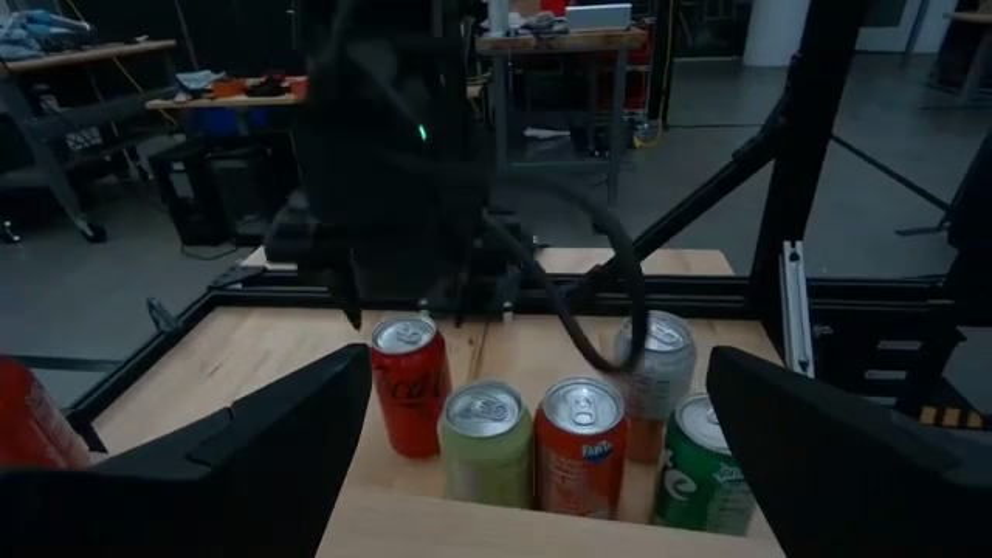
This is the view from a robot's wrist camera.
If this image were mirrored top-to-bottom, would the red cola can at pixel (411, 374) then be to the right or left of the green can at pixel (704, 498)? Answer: left
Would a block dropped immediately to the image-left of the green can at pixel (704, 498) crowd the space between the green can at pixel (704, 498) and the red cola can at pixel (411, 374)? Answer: yes
